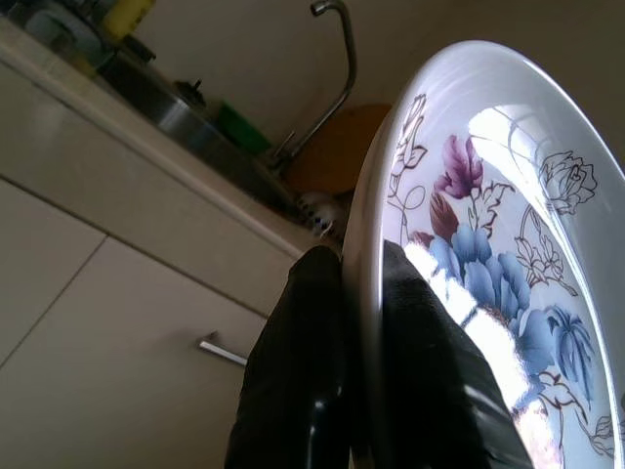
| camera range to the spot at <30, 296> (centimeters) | 33.4 |
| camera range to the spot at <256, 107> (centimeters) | 91.9 |
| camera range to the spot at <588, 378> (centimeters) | 16.9 |
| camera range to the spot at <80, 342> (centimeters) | 36.9 |
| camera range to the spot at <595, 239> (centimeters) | 19.3 |
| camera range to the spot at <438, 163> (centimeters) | 14.1 |
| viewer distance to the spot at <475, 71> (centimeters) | 13.6 |
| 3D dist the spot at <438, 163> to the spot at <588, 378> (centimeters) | 11.7 |
